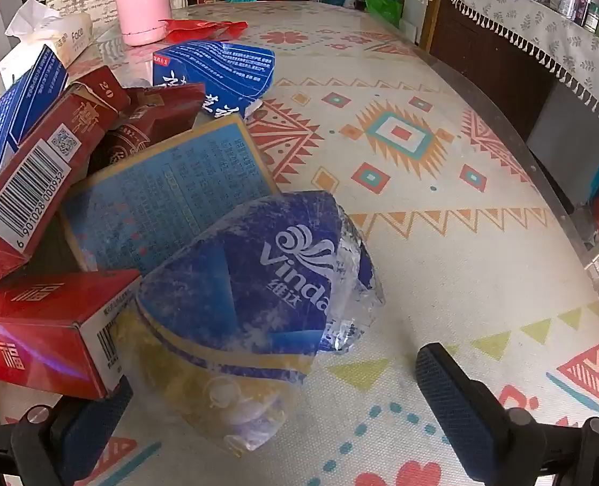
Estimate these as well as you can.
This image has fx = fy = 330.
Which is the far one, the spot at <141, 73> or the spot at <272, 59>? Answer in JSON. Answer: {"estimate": "spot at <141, 73>"}
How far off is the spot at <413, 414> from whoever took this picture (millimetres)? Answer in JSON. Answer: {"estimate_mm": 102}
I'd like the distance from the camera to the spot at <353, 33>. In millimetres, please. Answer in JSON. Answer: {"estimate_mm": 349}
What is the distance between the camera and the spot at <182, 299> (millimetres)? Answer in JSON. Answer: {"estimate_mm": 78}
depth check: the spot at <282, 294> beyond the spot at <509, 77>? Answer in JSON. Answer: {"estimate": false}
